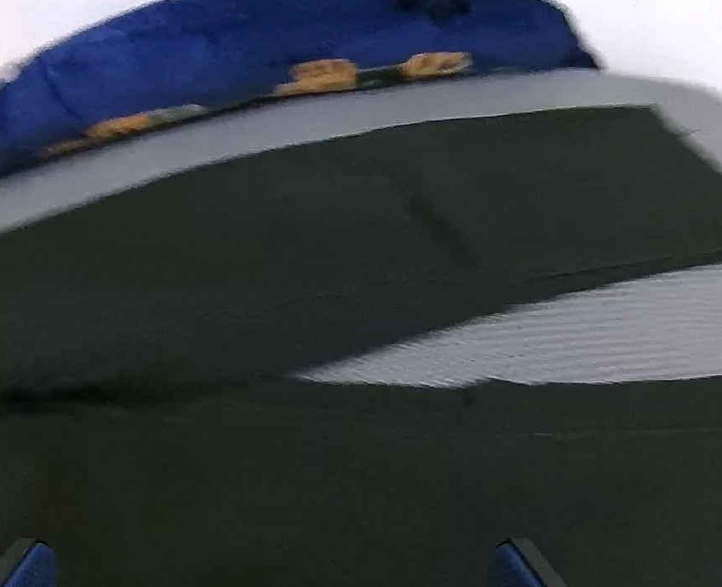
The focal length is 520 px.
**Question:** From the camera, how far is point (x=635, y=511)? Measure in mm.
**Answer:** ~172 mm.

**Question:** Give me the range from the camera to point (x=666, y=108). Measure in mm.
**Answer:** ~404 mm.

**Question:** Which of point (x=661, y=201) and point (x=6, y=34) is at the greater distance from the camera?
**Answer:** Point (x=6, y=34).

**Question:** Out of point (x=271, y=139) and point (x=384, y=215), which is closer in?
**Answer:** Point (x=384, y=215).

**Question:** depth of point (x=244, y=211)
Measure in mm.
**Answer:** ~320 mm.

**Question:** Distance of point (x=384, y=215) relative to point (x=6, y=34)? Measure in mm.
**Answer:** ~469 mm.

